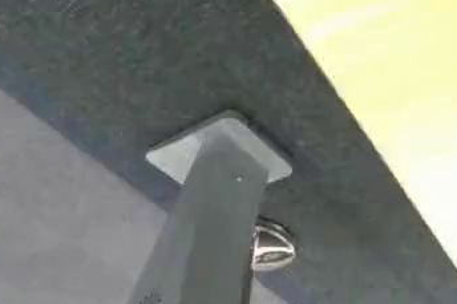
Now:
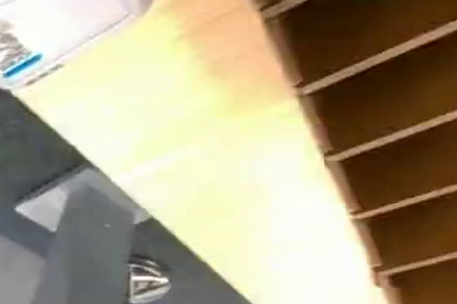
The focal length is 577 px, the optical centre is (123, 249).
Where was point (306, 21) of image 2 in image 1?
out of view
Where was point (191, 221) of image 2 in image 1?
[388, 98]
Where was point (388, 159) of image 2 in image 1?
out of view
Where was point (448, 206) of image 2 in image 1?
out of view
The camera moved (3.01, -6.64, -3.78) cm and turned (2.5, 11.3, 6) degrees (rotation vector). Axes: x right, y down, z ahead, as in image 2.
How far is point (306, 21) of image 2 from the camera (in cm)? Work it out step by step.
Same point in image 1: out of view, so can't triangulate
Estimated depth ≈ 18.7 cm
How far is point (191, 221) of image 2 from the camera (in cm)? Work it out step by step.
Same point in image 1: (388, 98)
Lens distortion: small
Without the rotation = (388, 98) rotated by (-2.5, -11.3, -6) degrees = (244, 114)
Parallax in y = 114 - 221 = -107 px
Pixels from centre = 114 - 249 = -135 px
Depth = (focal length × move down - pixels from centre × move ahead) / parallax = (577 × (-6.64) - (-135) × (-3.78)) / (-107) = (-3831.28 - 510.3) / (-107) = -4341.58 / (-107) = 40.6 cm
